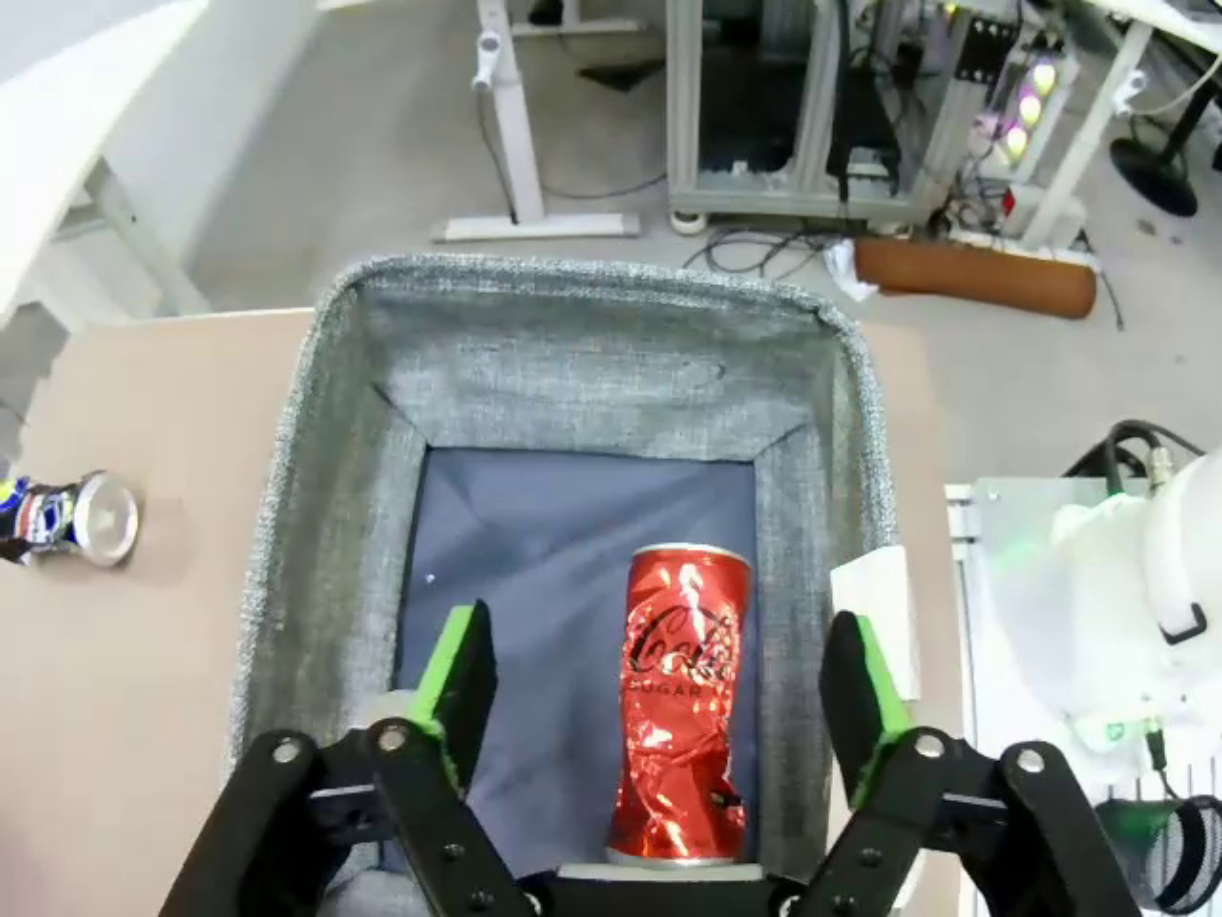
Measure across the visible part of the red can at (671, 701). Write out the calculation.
True size ≈ 4.3 cm
Endpoints: (622, 698), (734, 707)
Size in the image = sqrt((734 - 622)^2 + (707 - 698)^2) = 112 px
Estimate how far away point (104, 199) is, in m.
0.637
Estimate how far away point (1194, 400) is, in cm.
127.9
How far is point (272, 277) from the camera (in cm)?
150.9
